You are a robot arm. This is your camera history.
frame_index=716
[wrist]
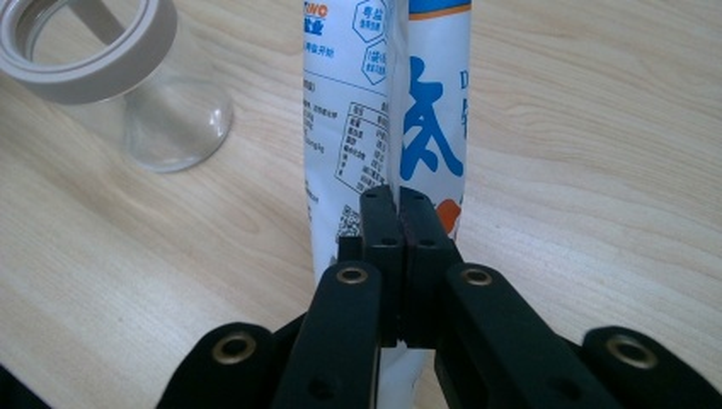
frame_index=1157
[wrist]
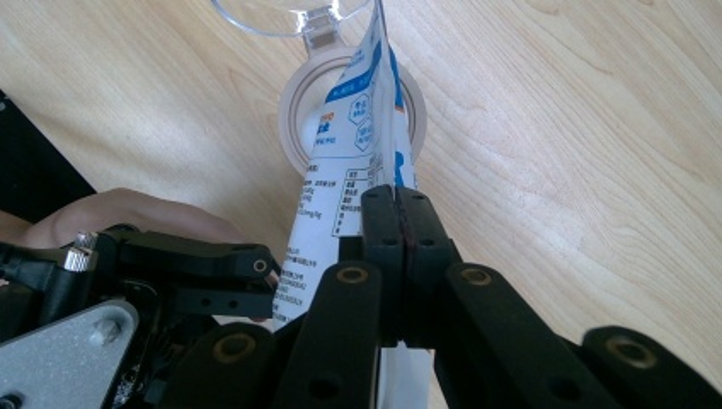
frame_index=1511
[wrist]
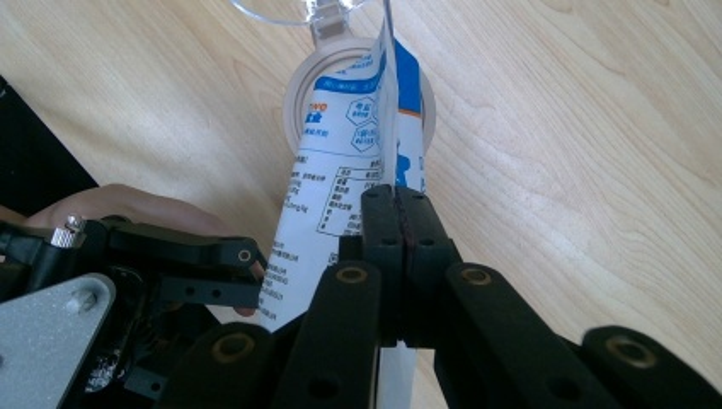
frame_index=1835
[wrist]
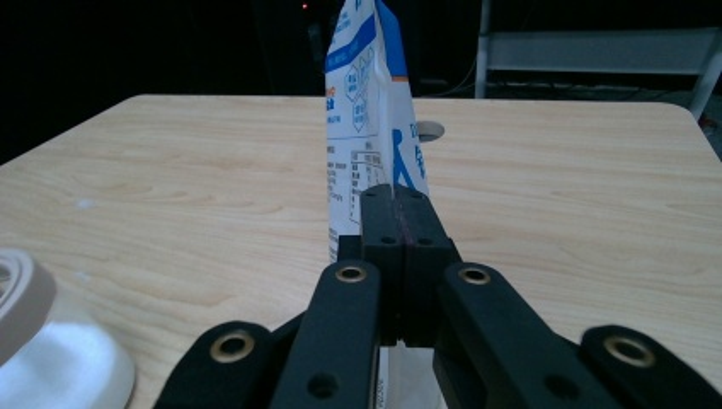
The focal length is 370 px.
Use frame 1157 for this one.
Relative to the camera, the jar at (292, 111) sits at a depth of 197 millimeters.
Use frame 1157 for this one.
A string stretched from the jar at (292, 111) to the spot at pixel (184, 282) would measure 101 millimeters.
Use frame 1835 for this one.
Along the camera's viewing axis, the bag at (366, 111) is 133 millimeters out.
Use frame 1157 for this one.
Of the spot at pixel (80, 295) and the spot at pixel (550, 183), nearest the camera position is the spot at pixel (80, 295).
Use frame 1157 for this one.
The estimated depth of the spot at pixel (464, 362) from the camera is 65 millimeters.
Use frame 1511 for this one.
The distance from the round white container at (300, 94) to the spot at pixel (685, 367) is 177 millimeters.
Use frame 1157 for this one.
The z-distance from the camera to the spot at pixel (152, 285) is 134 millimeters.
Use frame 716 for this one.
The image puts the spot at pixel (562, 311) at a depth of 197 millimeters.
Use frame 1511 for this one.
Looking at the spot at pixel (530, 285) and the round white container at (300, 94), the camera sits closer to the round white container at (300, 94).
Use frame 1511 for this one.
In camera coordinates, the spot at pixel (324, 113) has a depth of 167 millimeters.
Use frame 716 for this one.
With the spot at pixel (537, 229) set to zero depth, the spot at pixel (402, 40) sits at -117 millimeters.
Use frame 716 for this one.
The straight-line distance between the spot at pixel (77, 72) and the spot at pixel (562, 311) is 258 millimeters.
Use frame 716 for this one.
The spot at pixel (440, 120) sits 114 millimeters from the camera.
